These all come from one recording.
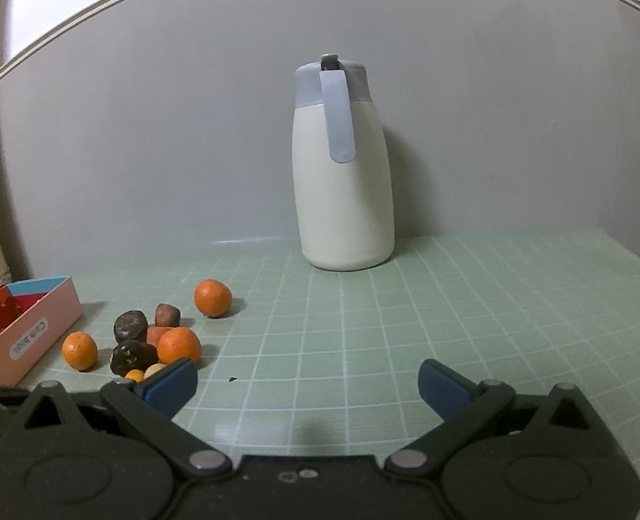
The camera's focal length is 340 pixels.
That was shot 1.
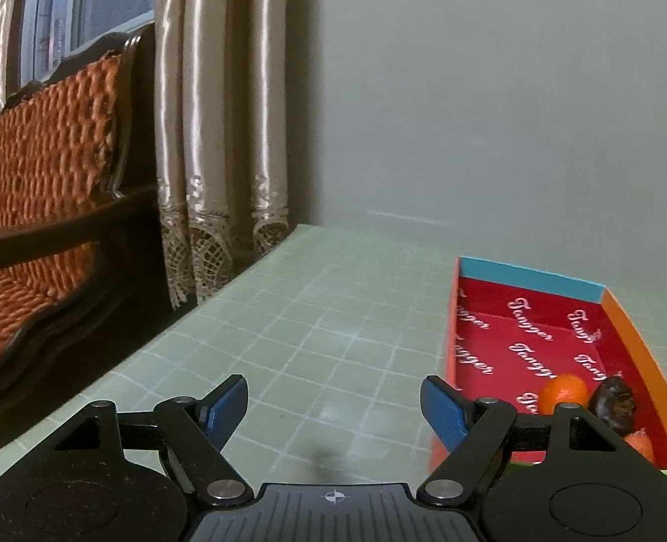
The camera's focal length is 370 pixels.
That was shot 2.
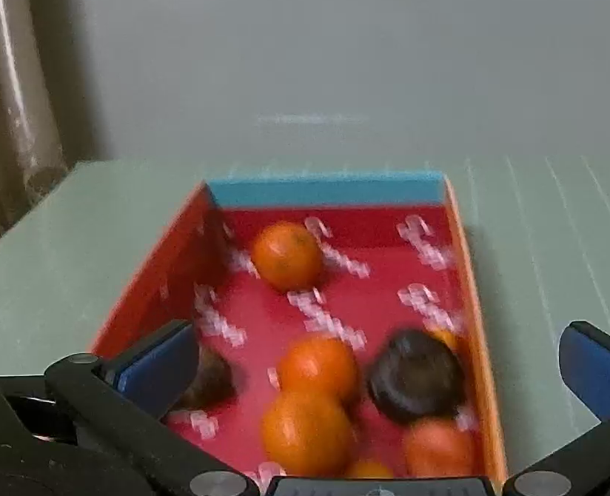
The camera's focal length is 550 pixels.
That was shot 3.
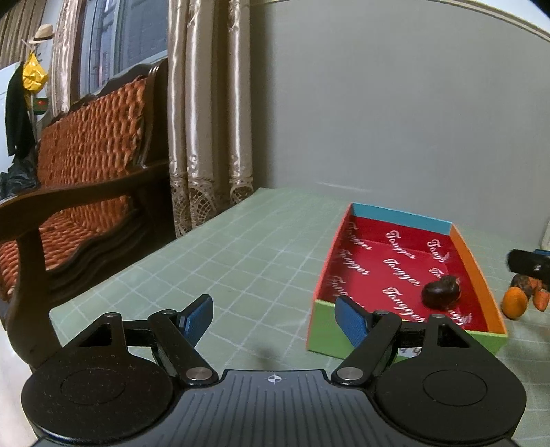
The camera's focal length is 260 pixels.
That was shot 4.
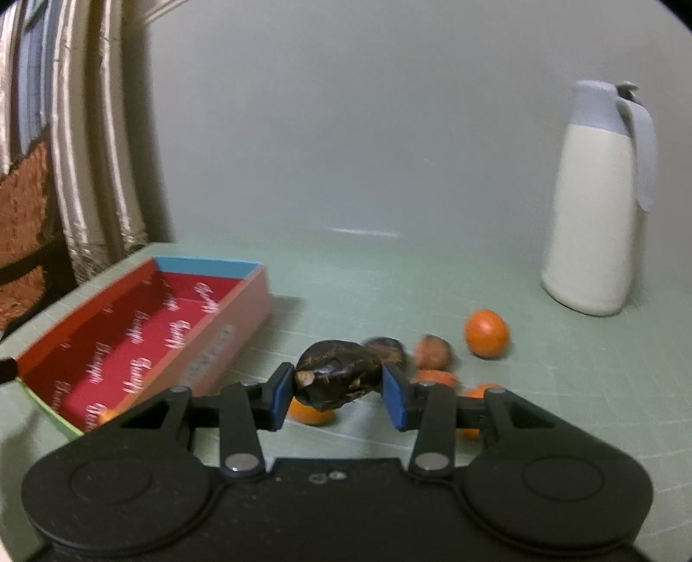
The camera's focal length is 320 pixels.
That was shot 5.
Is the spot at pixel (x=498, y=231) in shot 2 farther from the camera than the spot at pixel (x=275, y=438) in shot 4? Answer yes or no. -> Yes.
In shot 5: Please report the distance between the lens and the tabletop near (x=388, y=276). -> 15.8 inches.
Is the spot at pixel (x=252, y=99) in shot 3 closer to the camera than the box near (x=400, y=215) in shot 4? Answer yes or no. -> No.
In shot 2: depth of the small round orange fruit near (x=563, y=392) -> 8.0 inches.
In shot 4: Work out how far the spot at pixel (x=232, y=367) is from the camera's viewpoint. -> 7.2 inches.
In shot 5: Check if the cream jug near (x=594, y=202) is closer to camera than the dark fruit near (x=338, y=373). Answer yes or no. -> No.
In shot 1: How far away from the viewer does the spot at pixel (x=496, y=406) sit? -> 2.8 inches.
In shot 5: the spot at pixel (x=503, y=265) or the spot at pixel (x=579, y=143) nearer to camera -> The spot at pixel (x=579, y=143).
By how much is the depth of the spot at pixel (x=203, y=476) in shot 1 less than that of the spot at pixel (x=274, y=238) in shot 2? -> 21.7 inches.
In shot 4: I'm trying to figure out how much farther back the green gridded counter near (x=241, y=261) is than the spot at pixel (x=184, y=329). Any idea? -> 9.0 inches.
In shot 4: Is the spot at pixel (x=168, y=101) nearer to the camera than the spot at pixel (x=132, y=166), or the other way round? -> The spot at pixel (x=168, y=101).
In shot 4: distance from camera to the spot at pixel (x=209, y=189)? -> 23.4 inches.
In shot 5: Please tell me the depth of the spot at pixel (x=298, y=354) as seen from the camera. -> 11.0 inches.
